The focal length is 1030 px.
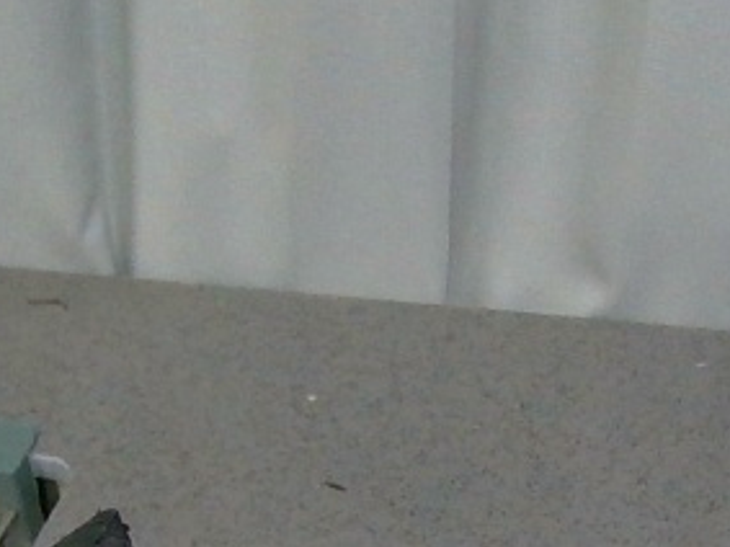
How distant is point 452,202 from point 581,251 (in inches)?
3.41

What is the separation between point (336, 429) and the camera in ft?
1.815

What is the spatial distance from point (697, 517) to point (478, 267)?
0.748 ft

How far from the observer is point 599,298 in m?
0.653

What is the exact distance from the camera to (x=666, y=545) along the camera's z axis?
1.561 feet

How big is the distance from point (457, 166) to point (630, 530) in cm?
24.9

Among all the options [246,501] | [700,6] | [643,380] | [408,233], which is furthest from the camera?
[408,233]

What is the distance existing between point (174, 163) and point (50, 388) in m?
0.156

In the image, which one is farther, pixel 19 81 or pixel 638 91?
pixel 19 81

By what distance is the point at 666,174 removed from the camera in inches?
23.59

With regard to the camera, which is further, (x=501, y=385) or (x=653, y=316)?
(x=653, y=316)

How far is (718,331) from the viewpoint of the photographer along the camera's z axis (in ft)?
2.117

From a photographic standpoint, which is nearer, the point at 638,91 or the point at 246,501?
the point at 246,501

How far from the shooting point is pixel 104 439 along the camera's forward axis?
0.546 metres

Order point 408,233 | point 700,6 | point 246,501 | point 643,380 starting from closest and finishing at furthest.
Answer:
point 246,501 < point 700,6 < point 643,380 < point 408,233

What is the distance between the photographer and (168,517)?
49.4cm

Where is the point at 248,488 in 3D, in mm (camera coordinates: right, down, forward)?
(-57, 107, 512)

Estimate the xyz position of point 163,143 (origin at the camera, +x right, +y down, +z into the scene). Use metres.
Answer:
(-0.119, -0.077, 0.642)

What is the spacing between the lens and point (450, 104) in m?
0.594

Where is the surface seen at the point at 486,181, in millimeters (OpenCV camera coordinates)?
(75, -55, 630)

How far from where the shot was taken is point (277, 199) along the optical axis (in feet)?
2.130

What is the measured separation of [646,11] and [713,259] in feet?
0.524

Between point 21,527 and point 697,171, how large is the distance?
0.416m
